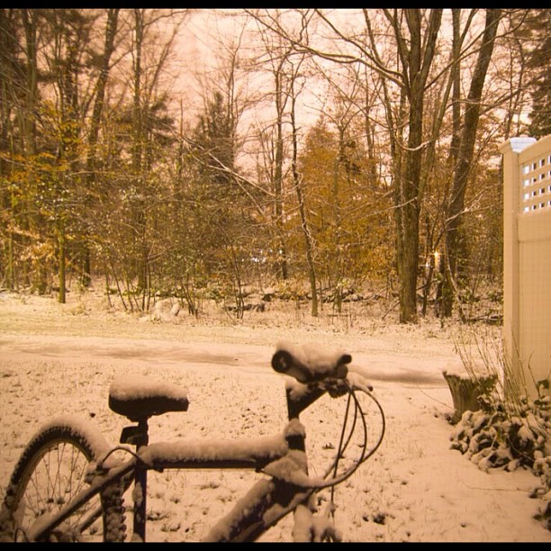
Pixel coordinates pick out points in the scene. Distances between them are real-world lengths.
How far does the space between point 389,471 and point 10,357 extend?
6.06 meters

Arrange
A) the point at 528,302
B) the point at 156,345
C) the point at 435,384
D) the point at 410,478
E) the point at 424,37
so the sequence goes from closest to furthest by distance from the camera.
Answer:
the point at 410,478 < the point at 528,302 < the point at 435,384 < the point at 156,345 < the point at 424,37

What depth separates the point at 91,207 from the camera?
50.2ft

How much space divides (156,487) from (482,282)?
14509 mm

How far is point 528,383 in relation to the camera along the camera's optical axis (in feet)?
15.4

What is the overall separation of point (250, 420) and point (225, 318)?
902 cm

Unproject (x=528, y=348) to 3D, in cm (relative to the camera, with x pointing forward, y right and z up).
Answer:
(476, 258, -75)

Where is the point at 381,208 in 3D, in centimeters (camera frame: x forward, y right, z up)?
(1617, 366, 232)

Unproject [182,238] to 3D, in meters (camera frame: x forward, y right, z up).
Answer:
(14.17, -2.82, 1.13)

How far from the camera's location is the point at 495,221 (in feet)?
47.4

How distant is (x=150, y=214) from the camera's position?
564 inches

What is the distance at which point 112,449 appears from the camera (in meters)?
2.14

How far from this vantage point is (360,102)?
50.4 feet

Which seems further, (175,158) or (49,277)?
(49,277)

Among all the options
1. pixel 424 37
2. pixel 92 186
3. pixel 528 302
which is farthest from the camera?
pixel 92 186

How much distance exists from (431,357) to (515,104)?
28.9 ft

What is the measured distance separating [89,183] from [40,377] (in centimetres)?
1110

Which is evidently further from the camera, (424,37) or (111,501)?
(424,37)

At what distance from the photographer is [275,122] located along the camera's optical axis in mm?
14406

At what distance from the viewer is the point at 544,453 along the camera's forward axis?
12.1 feet

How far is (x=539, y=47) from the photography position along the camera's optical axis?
1388 cm

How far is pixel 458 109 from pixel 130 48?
42.3 feet

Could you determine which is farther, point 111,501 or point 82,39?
point 82,39
